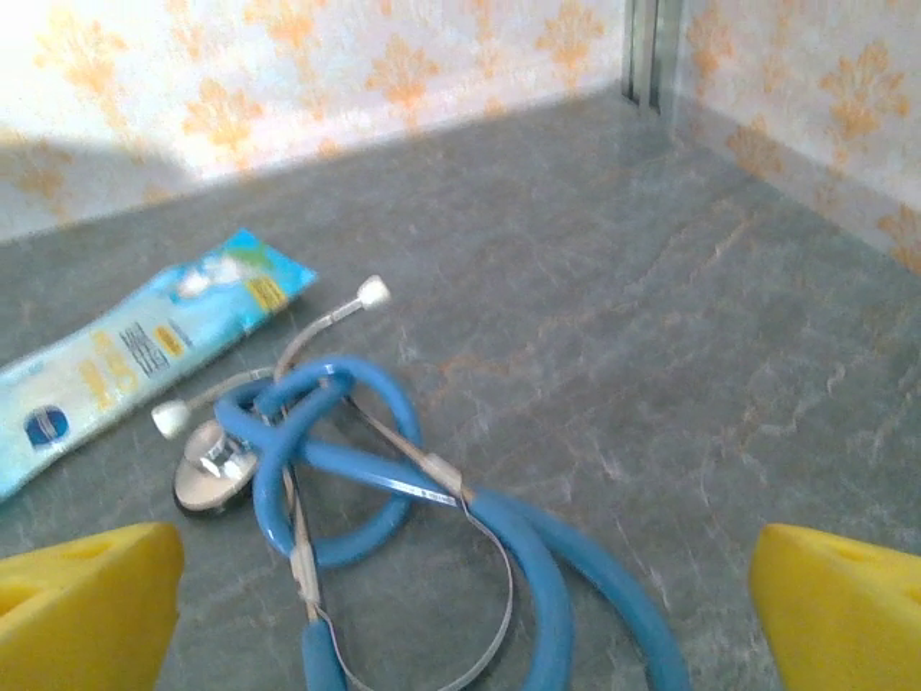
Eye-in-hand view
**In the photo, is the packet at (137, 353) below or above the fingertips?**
above

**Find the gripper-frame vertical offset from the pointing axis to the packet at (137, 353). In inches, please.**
down by 1.7

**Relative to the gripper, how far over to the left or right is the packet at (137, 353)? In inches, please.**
left by 5.9

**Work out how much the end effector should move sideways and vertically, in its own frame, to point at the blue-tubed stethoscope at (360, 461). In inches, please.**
left by 1.3, down by 1.6

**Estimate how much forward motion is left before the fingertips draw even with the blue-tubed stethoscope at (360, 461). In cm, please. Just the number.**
7.5

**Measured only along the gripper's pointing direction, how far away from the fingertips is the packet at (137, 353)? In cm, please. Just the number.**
15.6

